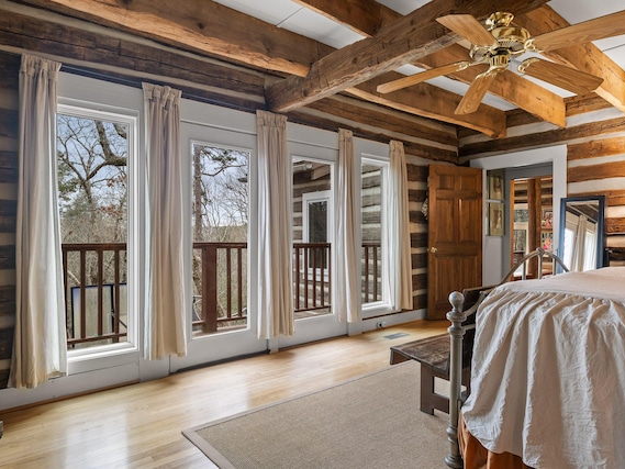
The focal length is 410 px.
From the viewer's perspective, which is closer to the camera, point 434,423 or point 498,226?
point 434,423

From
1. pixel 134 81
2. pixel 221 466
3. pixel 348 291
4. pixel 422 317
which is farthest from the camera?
pixel 422 317

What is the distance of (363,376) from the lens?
131 inches

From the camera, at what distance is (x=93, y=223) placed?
3.68 meters

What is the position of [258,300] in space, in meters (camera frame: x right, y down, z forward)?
(-0.51, 0.62, 3.85)

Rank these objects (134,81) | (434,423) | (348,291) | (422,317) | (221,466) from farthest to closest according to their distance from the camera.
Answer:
(422,317)
(348,291)
(134,81)
(434,423)
(221,466)

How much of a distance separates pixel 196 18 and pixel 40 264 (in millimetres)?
1949

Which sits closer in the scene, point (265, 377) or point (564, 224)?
point (265, 377)

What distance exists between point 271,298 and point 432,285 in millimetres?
2551

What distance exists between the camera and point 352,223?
450 cm

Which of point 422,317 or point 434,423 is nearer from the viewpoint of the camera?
point 434,423

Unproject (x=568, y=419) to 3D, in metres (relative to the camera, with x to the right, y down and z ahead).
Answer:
(0.92, 0.67, 1.46)

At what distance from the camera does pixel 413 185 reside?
5.41 meters

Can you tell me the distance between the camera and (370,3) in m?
2.85

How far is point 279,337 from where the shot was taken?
405 cm

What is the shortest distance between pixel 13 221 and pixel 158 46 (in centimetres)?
171

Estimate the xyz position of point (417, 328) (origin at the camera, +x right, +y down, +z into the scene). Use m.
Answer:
(1.30, 1.17, 4.99)

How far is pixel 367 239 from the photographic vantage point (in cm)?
620

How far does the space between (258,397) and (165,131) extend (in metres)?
2.17

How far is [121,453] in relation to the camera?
7.19ft

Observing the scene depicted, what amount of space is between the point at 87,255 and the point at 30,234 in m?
1.15

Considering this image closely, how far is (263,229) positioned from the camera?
3828 mm

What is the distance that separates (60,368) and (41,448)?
0.66 metres
